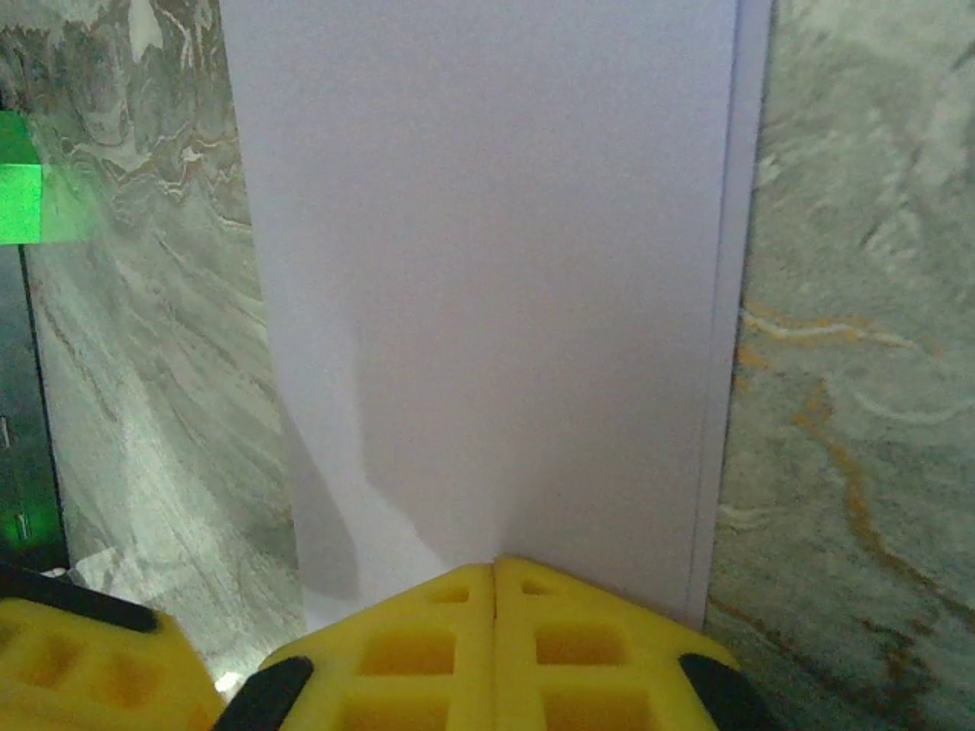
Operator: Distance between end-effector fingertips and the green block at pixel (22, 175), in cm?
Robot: Roughly 27.3cm
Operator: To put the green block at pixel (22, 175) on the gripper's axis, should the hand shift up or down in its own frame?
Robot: Up
